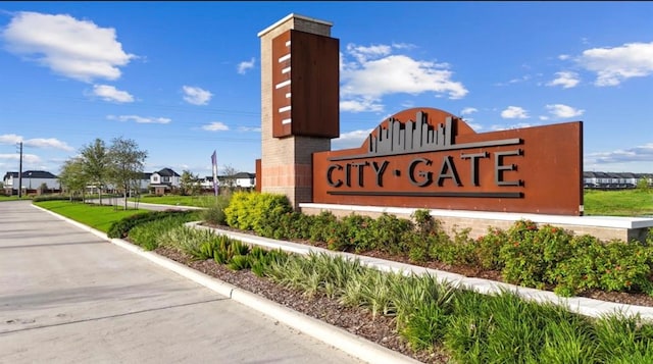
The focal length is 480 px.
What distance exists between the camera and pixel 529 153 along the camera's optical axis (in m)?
7.75

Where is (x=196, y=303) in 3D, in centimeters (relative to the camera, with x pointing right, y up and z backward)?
(-200, -187, -732)

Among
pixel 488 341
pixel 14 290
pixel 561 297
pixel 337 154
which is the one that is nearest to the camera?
pixel 488 341

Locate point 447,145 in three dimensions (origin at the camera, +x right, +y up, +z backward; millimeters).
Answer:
(2338, 710, -9195)

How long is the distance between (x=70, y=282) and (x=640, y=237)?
31.1 feet

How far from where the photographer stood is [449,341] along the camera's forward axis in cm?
432

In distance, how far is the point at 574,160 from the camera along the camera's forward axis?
7.09 m

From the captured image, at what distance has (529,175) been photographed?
7.75m

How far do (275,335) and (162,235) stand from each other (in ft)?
27.4

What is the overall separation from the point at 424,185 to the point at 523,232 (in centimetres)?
304

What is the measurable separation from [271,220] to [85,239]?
27.7 feet

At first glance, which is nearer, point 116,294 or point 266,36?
point 116,294

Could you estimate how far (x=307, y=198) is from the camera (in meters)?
13.6

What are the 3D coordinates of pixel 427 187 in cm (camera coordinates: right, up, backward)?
(206, -10, -973)

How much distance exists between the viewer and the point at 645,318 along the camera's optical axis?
14.4ft

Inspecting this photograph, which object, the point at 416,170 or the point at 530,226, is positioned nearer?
the point at 530,226

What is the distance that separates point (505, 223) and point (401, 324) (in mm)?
3325

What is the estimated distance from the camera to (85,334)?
5742 millimetres

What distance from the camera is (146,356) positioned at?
198 inches

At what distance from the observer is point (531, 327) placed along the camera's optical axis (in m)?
4.27

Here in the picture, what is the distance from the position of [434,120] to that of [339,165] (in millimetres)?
3475

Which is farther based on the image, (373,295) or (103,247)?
(103,247)

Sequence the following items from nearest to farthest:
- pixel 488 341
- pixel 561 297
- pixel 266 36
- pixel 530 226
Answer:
pixel 488 341, pixel 561 297, pixel 530 226, pixel 266 36
